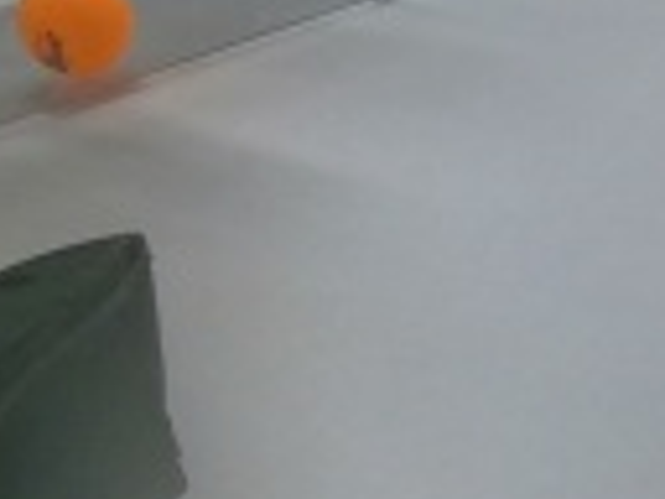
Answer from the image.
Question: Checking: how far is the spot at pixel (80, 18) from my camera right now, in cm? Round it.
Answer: 43 centimetres

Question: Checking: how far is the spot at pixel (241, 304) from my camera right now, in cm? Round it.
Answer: 29 centimetres

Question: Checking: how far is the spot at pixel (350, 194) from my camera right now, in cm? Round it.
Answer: 34 centimetres

